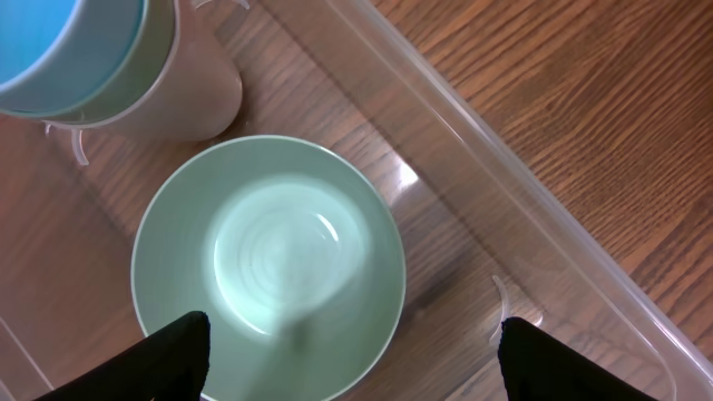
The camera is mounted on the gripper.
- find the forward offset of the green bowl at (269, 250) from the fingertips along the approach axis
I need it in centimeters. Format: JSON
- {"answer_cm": 11.0}
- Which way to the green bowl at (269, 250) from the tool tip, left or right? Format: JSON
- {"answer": "left"}
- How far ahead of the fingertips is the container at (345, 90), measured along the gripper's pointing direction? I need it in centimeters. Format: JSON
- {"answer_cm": 15.1}
